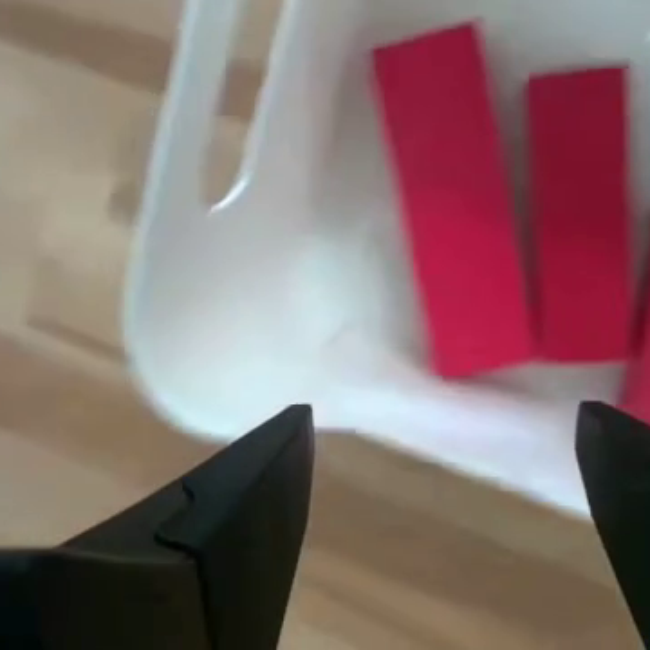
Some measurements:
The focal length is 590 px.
If the centre marker had to be moved to sit on the red bar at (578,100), should the marker go right or left?
right

If the wrist rolled 180 degrees so the camera is upside down, would the red bar show up to the left or right of the red block at (443,134)?
left

If the photo were rotated 180 degrees, which side would the red block at (443,134) end up on, right or left?
left

